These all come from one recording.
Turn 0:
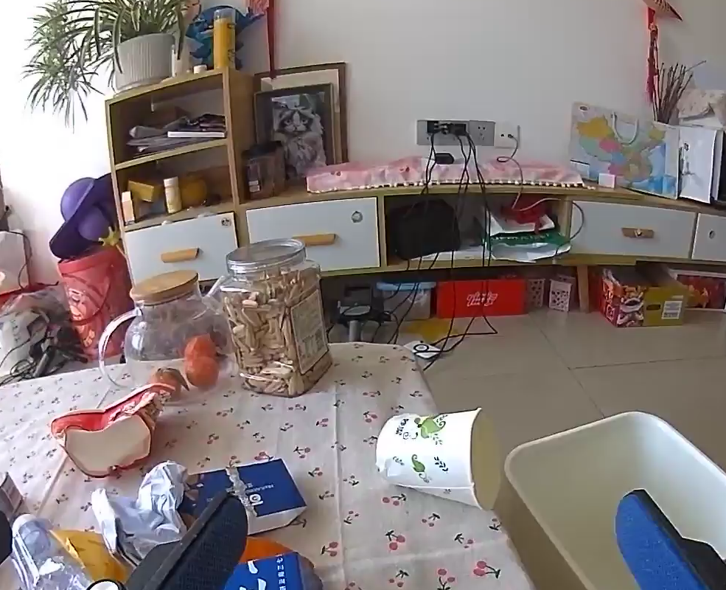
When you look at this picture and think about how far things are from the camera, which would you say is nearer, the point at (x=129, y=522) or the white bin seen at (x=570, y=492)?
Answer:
The point at (x=129, y=522)
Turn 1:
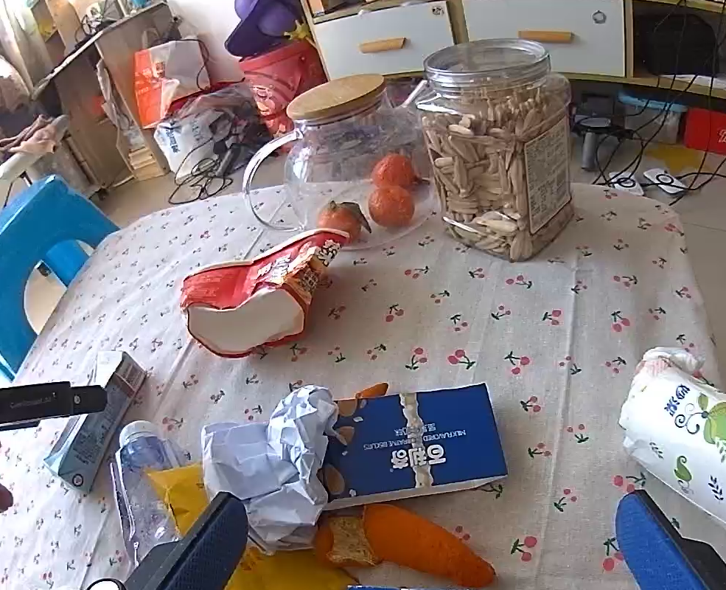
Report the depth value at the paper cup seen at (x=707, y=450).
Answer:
14.1 cm
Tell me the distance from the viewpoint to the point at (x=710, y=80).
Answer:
72.7 cm
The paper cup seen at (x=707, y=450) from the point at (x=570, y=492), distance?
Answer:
8.0 cm
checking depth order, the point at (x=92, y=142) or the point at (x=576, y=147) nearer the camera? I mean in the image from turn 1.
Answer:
The point at (x=576, y=147)
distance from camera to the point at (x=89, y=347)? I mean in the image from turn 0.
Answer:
136.3 cm
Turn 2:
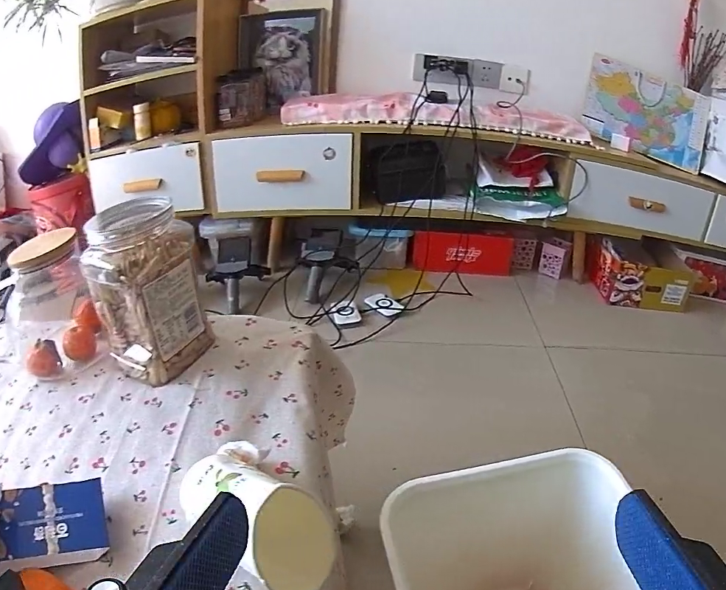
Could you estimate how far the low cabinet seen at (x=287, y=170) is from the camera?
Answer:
111.3 cm
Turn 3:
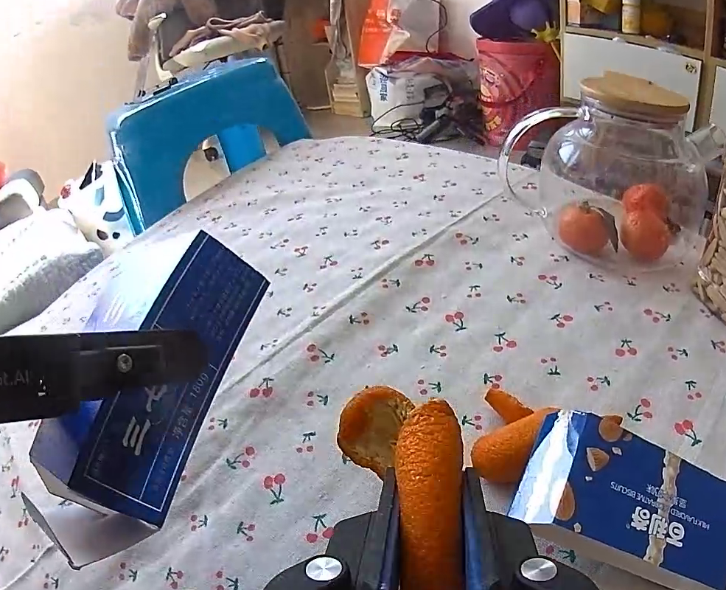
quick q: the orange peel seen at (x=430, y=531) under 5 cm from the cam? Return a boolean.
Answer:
False
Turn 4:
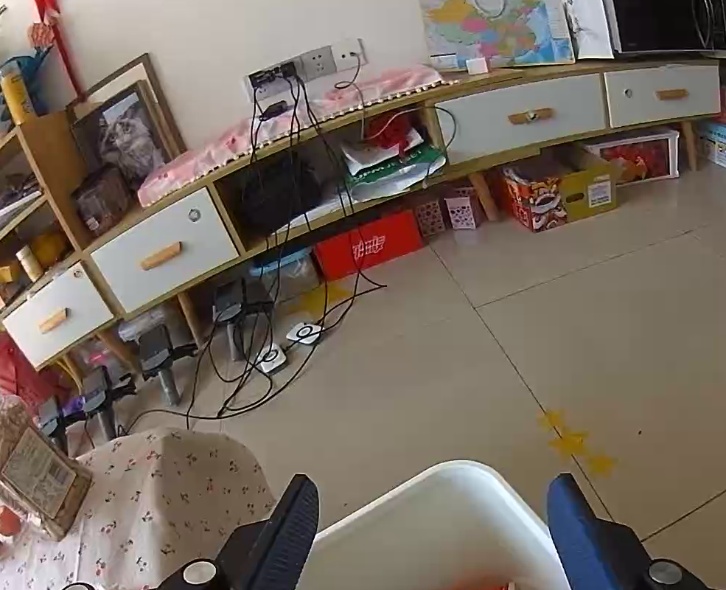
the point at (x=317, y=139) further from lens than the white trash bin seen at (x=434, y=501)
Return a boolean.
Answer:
True
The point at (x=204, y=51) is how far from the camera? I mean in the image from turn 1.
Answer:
155.2 cm
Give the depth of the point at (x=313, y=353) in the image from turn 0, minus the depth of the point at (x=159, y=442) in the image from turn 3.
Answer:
34.9 cm
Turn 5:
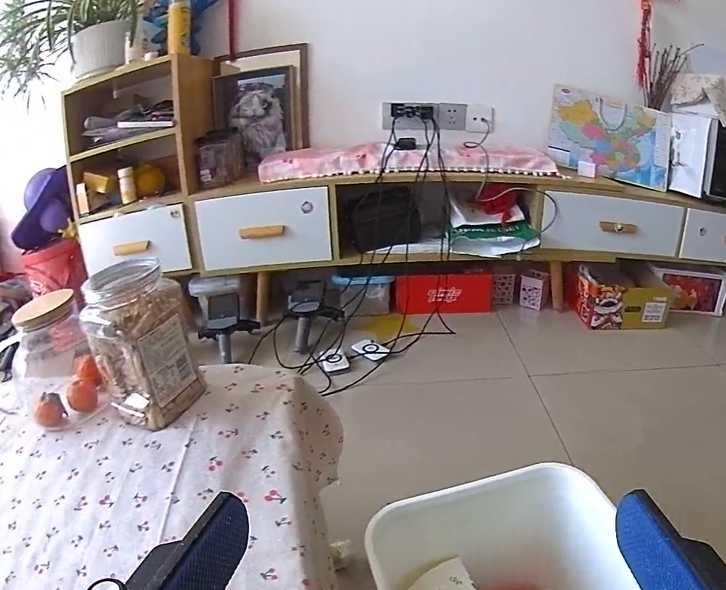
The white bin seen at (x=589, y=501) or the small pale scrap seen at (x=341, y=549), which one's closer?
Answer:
The white bin
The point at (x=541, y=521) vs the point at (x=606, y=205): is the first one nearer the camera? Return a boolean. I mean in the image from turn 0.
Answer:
True
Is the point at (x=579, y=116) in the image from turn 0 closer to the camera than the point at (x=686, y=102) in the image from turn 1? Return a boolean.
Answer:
False
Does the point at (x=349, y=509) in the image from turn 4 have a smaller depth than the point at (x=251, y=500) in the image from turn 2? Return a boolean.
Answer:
False
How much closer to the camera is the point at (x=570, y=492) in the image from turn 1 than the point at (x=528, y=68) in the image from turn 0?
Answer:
113.2 cm
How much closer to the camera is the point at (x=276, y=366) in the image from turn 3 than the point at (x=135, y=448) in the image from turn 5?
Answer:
10.1 cm
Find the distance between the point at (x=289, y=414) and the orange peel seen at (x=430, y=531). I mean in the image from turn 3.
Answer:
18.0 cm
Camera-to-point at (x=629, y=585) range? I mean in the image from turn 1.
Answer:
15.6 cm
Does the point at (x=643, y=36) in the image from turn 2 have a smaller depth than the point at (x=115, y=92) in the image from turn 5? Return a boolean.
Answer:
True
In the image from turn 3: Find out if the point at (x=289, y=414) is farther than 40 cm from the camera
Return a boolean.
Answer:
False
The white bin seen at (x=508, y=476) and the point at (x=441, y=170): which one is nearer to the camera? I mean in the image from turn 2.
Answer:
The white bin seen at (x=508, y=476)
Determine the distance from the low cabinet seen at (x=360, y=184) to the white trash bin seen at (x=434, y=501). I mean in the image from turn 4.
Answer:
86.6 cm
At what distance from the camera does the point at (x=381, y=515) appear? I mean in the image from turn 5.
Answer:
35.4 cm
